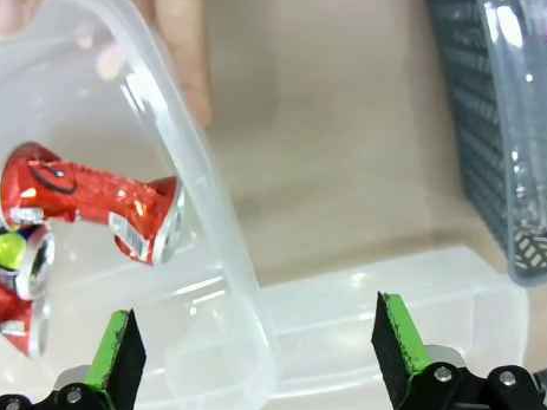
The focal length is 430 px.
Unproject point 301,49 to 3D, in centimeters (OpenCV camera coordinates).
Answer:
(2.4, -12.7, 33.3)

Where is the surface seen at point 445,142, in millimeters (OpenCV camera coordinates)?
(154, -56, 359)

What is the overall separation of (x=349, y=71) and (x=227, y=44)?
0.10m

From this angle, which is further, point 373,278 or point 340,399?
point 340,399

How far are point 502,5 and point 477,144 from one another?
130mm

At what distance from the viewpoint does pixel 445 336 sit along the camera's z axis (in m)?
0.45

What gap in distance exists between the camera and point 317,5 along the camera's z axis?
31.8 cm

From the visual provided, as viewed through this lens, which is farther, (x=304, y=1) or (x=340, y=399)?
(x=340, y=399)

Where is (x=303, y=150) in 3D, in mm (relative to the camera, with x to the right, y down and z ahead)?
(26, -47, 367)

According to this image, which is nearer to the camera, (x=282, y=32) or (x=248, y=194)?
(x=282, y=32)

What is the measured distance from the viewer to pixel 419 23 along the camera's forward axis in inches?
12.57

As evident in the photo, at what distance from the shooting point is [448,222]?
0.39 m

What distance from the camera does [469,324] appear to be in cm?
43.8

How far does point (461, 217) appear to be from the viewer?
38.8cm

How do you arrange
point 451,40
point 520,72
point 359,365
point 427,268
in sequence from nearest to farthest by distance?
point 451,40 → point 520,72 → point 427,268 → point 359,365

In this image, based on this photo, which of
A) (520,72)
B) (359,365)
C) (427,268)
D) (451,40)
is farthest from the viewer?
(359,365)

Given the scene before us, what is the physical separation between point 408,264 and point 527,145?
165 millimetres

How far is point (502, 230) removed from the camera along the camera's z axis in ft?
0.96

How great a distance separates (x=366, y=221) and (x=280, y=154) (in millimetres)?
102

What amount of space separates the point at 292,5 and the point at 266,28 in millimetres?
29

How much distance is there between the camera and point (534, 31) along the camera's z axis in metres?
0.31

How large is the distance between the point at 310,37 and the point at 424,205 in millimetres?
182

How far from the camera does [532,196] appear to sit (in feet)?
1.18
